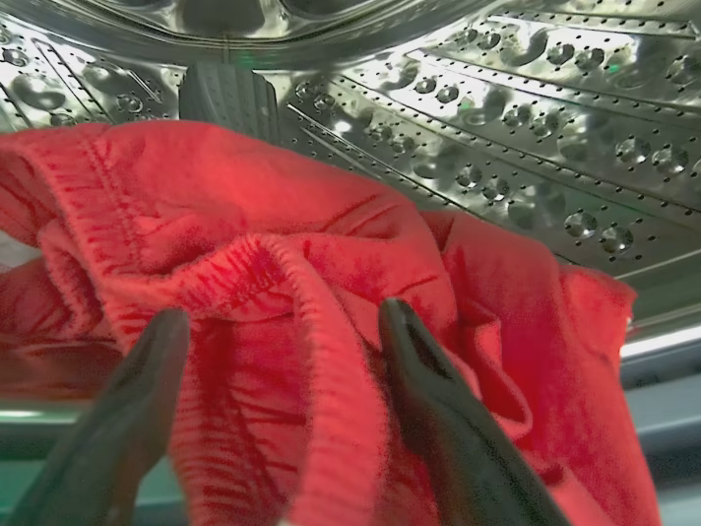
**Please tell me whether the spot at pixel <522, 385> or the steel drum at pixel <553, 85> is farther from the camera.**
The steel drum at pixel <553, 85>, it's more distant.

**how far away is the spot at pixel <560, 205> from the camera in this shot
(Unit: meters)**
About 0.235m.

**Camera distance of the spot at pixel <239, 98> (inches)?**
Maybe 10.2in.

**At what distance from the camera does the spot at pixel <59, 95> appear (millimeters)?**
The spot at pixel <59, 95> sits about 236mm away.

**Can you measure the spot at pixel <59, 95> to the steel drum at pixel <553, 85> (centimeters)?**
~26.4cm

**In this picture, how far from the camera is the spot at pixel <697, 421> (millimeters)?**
It's roughly 108mm from the lens.

